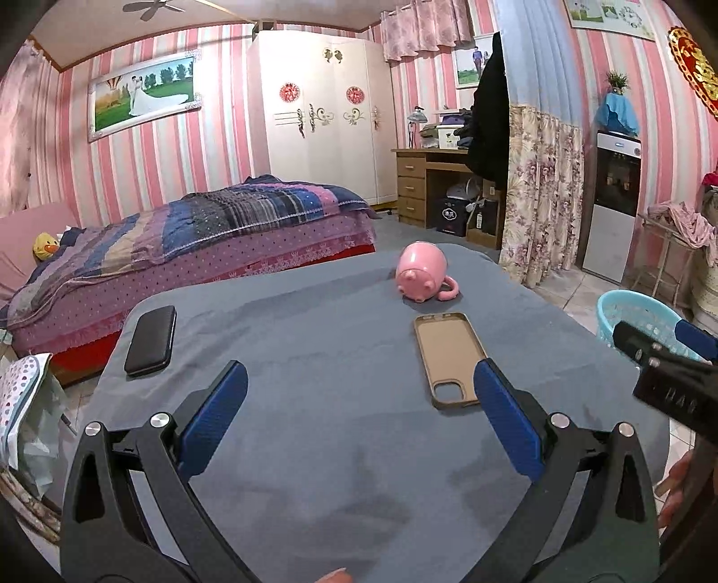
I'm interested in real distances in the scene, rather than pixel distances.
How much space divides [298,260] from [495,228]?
1.523 meters

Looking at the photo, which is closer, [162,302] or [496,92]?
[162,302]

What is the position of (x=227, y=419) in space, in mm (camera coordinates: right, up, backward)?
(-52, -53, -92)

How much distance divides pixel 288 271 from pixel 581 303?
153.9cm

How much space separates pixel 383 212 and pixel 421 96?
1454mm

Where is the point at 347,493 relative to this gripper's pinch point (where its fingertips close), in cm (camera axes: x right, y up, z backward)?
(-0.9, -13.0, -4.2)

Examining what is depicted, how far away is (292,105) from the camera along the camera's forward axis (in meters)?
2.218

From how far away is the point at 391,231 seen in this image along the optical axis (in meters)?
2.477

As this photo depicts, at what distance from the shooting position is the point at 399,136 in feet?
9.800

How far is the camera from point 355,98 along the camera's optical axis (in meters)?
2.539

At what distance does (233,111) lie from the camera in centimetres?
238.4

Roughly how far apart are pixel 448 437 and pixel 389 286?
0.920ft

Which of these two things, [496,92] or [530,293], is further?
[496,92]

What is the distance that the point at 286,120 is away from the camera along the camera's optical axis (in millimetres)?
2255

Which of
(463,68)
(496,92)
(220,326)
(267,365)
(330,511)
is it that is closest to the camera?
(330,511)

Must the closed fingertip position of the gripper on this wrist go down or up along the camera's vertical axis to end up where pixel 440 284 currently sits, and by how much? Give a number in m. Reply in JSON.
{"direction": "up", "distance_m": 0.037}

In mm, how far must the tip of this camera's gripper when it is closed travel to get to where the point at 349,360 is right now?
192

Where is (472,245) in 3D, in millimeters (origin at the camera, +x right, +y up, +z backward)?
(901, 319, -2058)

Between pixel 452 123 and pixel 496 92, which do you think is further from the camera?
pixel 452 123

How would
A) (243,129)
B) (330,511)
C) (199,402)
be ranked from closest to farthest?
(199,402) < (330,511) < (243,129)

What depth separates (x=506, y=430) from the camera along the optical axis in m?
0.076

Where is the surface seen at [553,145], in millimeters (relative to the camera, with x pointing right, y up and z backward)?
(943, 676, -971)

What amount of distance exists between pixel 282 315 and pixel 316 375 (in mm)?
134

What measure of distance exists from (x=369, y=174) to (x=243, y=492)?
315.5cm

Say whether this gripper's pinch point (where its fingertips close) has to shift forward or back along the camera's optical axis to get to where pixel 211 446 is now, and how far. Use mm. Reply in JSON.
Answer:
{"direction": "back", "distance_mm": 57}

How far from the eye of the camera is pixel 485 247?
1.986 m

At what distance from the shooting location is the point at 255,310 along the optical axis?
40.4 cm
